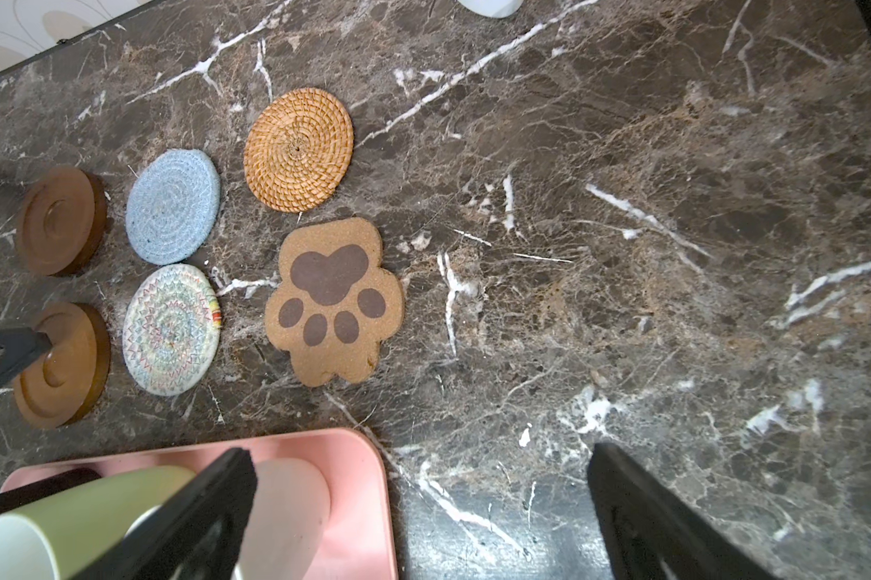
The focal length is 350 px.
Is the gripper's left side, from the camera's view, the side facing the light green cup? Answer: Yes.
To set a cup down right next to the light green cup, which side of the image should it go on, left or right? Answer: Left.
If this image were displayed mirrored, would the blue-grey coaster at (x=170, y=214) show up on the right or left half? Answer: Right.
